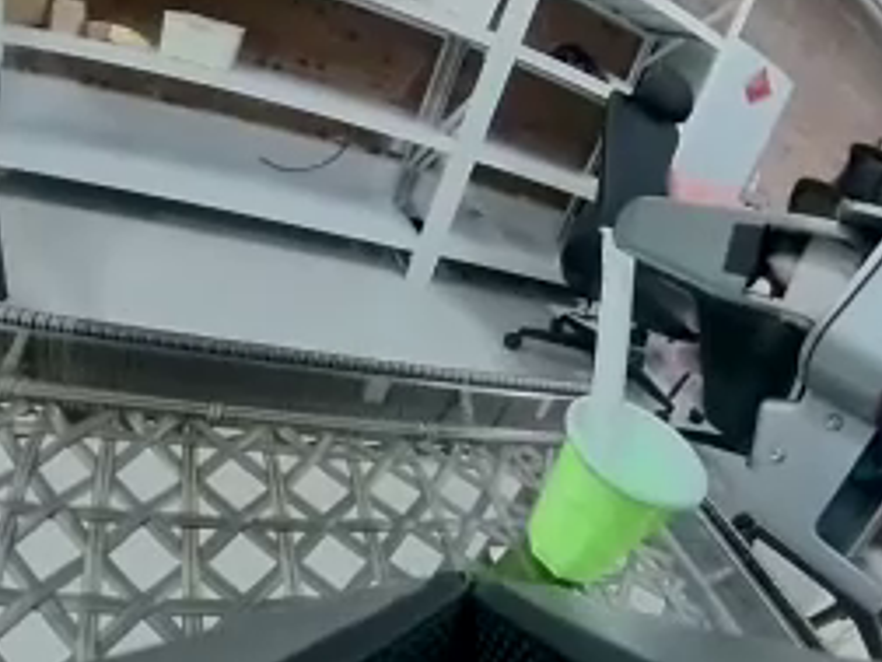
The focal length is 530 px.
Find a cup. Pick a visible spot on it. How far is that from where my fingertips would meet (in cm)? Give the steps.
Where the fingertips would meet: pixel (490, 563), depth ≈ 11.0 cm
Cup: pixel (628, 474), depth ≈ 22.5 cm
Forward = object depth - fingertip depth = 22.5 - 11.0 = 11.5 cm
Right of the fingertips ≈ 7.0 cm
Down from the fingertips ≈ 1.6 cm
Straight-line distance = √(forward² + right² + down²) = √(11.5² + 7.0² + 1.6²) = 13.6 cm
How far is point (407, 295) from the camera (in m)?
2.091
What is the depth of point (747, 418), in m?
0.214
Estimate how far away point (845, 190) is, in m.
1.222
